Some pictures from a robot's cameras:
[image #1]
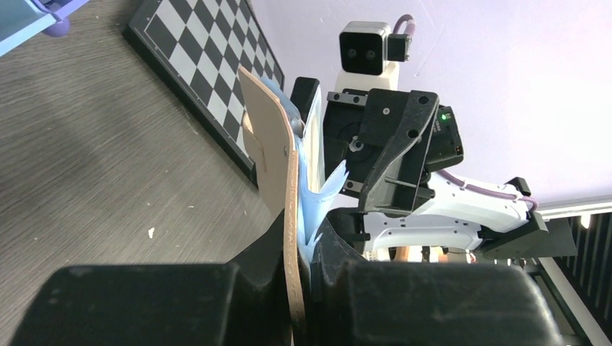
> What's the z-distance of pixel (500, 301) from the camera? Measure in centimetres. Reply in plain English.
The distance from the camera to pixel (500, 301) comes out to 3.1cm.
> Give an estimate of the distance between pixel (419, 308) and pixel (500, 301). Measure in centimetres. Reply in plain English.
As the crow flies, pixel (419, 308) to pixel (500, 301) is 0.8cm.
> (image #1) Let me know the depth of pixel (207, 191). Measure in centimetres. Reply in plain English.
The estimated depth of pixel (207, 191) from the camera is 39.1cm.
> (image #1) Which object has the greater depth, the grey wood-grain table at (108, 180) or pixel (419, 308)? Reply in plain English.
Of the pair the grey wood-grain table at (108, 180) and pixel (419, 308), the one farther out is the grey wood-grain table at (108, 180).
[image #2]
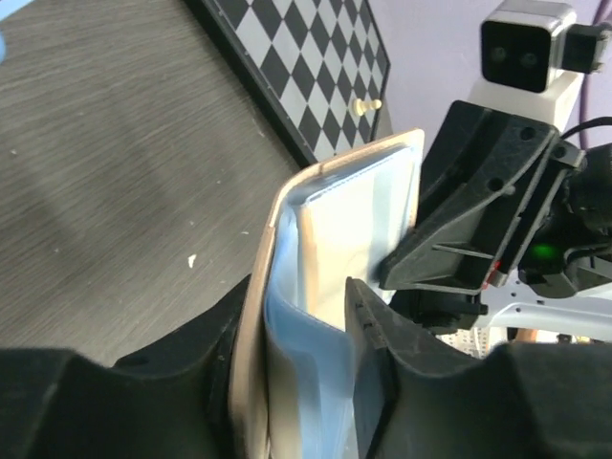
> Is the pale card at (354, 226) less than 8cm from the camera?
No
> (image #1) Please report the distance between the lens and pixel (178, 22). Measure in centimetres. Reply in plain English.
The depth at pixel (178, 22) is 35.8cm.
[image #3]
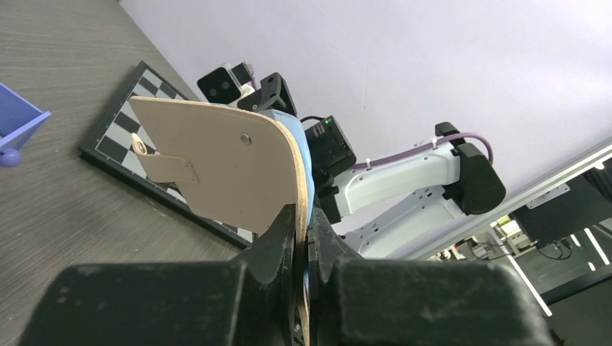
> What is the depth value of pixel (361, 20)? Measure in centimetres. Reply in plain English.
Pixel (361, 20) lies at roughly 71.7cm from the camera.
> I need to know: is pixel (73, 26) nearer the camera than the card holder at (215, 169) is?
No
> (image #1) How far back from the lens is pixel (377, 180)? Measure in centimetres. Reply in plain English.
Pixel (377, 180) lies at roughly 20.5cm from the camera.
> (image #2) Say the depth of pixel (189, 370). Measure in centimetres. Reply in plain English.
The distance from the camera to pixel (189, 370) comes out to 6.2cm.
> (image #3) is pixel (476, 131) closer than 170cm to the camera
Yes
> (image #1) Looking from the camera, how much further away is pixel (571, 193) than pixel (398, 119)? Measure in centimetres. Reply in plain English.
Along the optical axis, pixel (571, 193) lies beyond pixel (398, 119) by 53.5cm.
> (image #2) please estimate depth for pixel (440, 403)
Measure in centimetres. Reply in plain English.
Seen from the camera, pixel (440, 403) lies at a depth of 4.8cm.
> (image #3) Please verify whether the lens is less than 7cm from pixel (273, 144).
No
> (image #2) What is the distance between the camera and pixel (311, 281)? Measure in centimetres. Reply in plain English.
Measured from the camera, pixel (311, 281) is 15.7cm away.
